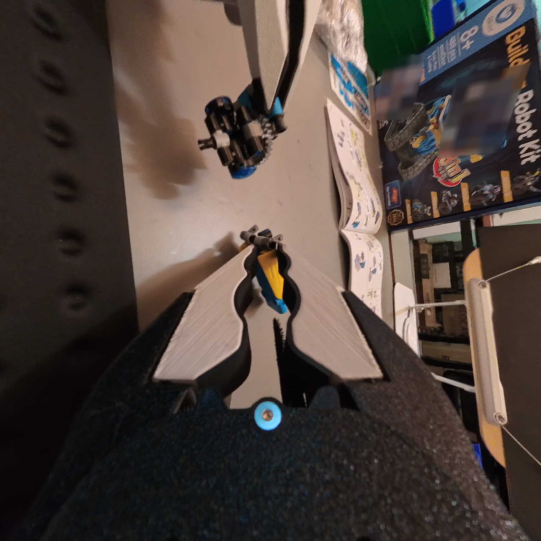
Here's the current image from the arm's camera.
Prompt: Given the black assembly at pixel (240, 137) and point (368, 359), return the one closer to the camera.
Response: point (368, 359)

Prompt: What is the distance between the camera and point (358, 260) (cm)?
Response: 31.9 centimeters

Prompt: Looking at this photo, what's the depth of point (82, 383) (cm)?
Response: 8.9 centimeters

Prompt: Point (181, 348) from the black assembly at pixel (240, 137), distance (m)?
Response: 0.115 meters

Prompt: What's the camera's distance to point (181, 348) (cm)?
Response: 7.1 centimeters

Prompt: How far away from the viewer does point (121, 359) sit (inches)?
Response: 2.7 inches

